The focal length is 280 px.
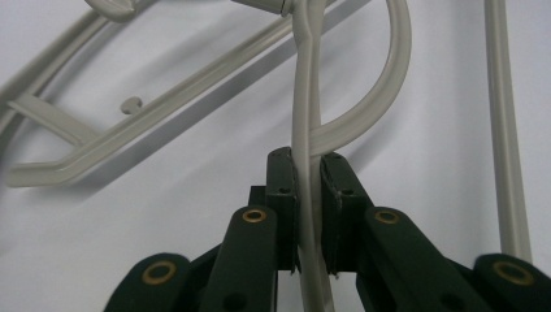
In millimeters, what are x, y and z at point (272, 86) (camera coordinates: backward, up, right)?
(-155, 38, -2)

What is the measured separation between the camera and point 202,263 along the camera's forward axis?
0.219ft

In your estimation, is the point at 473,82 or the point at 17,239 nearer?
the point at 17,239

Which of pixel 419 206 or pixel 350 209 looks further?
pixel 419 206

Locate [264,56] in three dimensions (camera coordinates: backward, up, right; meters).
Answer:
(-0.161, 0.057, -0.007)

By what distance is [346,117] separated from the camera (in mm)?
103

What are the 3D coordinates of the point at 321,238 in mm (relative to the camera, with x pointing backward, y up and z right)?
(-89, -26, 14)

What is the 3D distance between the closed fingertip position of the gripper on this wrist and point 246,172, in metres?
0.034

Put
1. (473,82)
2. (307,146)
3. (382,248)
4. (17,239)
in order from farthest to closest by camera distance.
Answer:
(473,82)
(17,239)
(307,146)
(382,248)

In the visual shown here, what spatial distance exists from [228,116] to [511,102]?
0.493ft

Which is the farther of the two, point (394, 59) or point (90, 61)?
point (90, 61)

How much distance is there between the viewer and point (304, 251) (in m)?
0.086

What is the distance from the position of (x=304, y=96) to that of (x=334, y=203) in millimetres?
45

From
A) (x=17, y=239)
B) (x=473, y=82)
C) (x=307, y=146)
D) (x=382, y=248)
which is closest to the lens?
(x=382, y=248)

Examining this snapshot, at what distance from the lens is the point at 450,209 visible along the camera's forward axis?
13.2 cm

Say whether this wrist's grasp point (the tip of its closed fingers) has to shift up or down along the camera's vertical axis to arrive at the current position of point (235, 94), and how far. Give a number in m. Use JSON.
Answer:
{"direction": "up", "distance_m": 0.041}

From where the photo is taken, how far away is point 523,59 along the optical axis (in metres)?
0.164

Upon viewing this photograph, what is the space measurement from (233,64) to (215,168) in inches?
2.21

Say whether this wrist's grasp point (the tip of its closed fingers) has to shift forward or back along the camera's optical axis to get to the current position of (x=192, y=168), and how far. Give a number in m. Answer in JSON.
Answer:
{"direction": "forward", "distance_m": 0.024}

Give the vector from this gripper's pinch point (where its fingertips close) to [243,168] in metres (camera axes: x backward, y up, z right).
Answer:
(-0.025, 0.001, -0.025)

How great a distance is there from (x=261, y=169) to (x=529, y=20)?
192 mm

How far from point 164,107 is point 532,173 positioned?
182 mm

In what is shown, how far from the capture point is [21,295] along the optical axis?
0.117m

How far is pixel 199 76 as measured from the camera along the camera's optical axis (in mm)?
144

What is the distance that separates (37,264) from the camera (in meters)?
0.122

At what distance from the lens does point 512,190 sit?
5.16 inches
